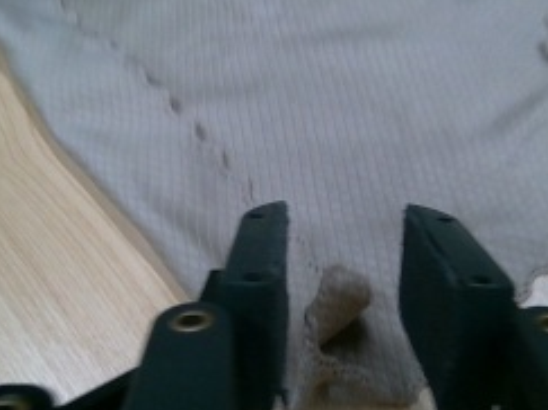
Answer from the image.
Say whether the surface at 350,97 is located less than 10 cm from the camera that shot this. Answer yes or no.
no
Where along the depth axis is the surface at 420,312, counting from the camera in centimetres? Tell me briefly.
About 9 cm from the camera.
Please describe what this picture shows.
The picture shows two dark gripper fingers over a grey, finely lined cloth with a raised fold between them, and a light wood-grained surface on the left.
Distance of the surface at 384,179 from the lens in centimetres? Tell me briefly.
Estimated at 14 cm.
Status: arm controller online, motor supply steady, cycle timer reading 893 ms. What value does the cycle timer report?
The cycle timer reports 893 ms.
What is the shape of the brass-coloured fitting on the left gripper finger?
The brass-coloured fitting is round, like a ring.
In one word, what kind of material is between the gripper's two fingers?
Fabric
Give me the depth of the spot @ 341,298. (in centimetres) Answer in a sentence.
The spot @ 341,298 sits about 11 cm away.
